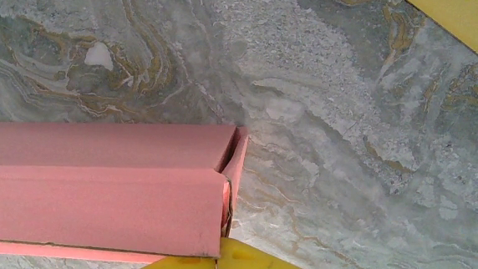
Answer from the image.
If we want the gripper farther from the paper box at column 81, row 191, do we nudge it right or left? Answer: Right
Should the gripper go down or up in the frame to widen its gap from the paper box at column 81, row 191? Answer: Down
